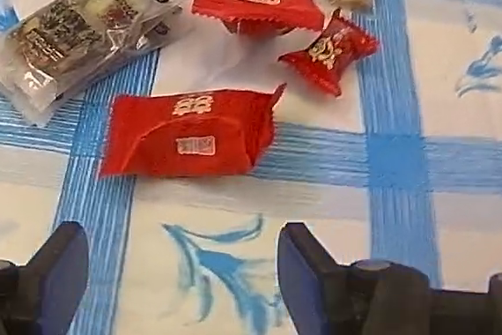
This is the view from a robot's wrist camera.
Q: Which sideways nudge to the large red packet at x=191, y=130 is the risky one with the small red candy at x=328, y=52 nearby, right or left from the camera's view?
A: right
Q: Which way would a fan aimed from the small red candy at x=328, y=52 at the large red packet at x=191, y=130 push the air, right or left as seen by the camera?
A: left
